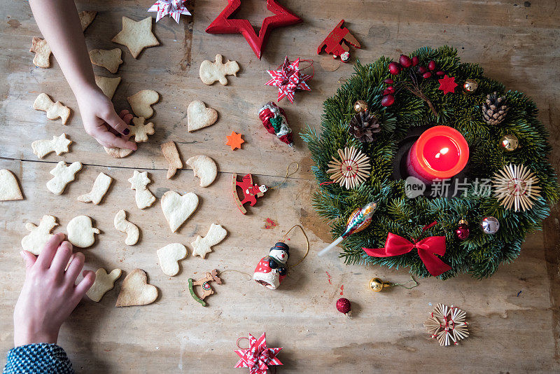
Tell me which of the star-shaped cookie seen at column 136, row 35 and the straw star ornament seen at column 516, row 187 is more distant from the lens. The more distant is the star-shaped cookie.
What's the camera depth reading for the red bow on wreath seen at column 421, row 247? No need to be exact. About 587 millimeters.
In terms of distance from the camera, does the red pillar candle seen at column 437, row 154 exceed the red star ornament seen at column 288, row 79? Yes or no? No
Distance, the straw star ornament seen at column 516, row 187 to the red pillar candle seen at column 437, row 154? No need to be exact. ~109 millimeters
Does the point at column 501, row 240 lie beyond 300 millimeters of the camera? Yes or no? Yes
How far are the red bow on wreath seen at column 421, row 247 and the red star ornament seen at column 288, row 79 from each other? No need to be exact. approx 306 millimeters
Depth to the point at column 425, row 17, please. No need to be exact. Roughly 740 millimeters from the viewpoint.
